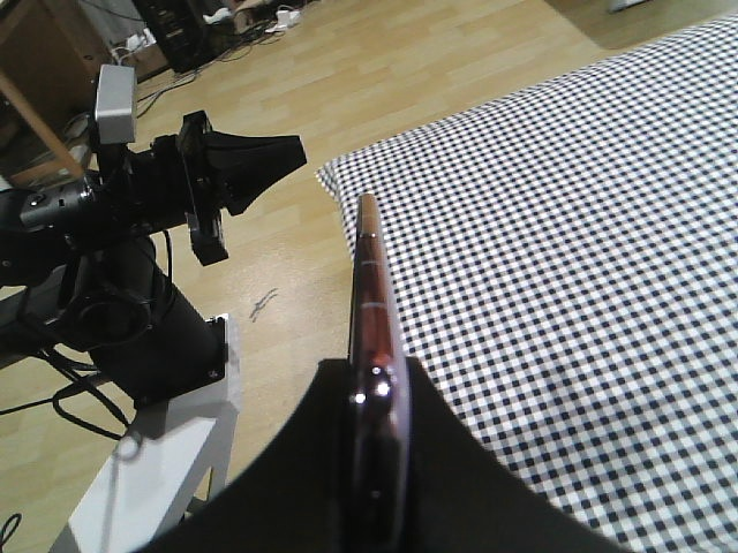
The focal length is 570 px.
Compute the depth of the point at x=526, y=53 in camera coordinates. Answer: Estimated at 232.6 cm.
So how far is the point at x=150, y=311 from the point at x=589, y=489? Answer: That's roughly 51.4 cm.
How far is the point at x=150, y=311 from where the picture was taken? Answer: 42.3 cm, roughly.
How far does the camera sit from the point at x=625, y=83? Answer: The point at x=625, y=83 sits about 115.0 cm away.
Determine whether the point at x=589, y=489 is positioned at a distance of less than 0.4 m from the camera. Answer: No.
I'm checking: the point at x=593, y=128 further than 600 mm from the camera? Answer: Yes.
